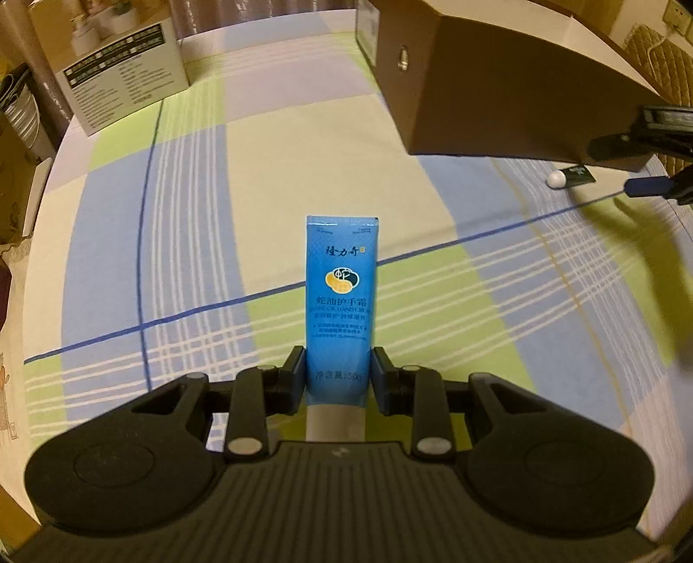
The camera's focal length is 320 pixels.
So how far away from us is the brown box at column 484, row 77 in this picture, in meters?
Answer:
0.170 m
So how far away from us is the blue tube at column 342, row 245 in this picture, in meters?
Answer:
0.122 m
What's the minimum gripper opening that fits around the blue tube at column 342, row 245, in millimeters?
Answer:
27 mm
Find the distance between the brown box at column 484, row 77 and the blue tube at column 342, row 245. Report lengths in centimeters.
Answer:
16.2 cm
